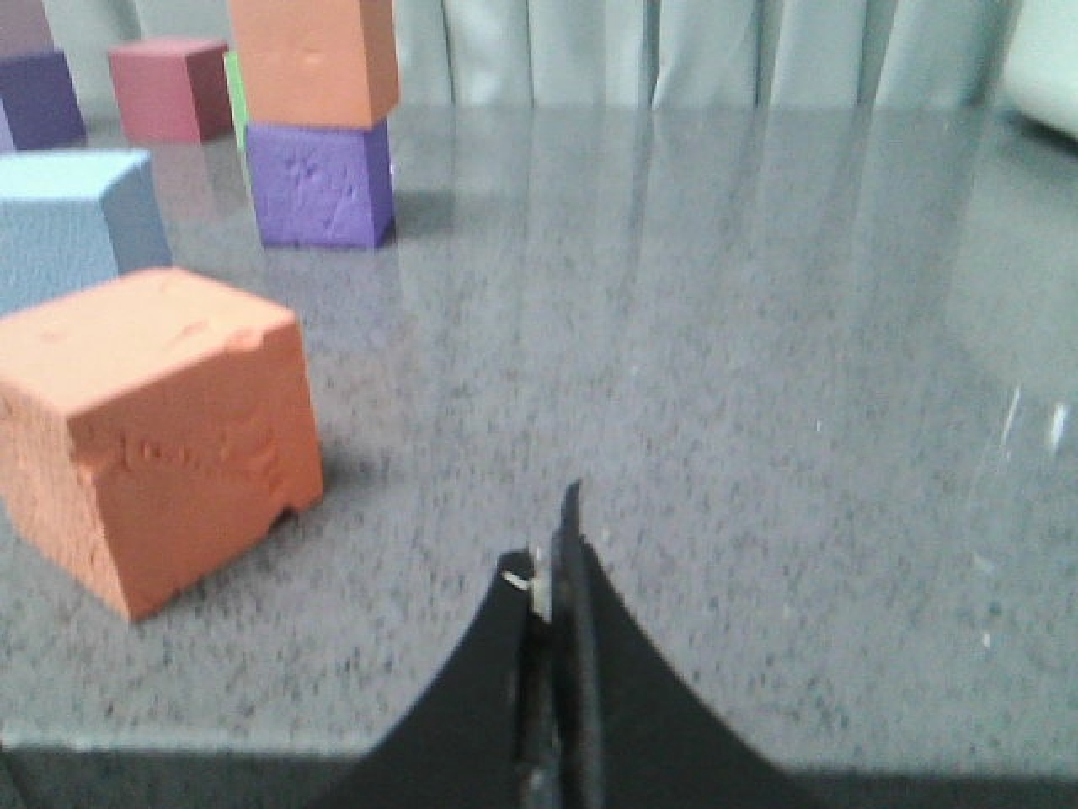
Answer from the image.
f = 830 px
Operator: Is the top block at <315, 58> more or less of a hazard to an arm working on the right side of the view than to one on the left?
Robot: less
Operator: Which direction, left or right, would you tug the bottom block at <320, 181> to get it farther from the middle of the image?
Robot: left
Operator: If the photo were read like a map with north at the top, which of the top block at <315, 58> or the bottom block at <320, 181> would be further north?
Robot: the top block
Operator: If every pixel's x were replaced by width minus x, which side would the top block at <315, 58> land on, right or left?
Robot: right
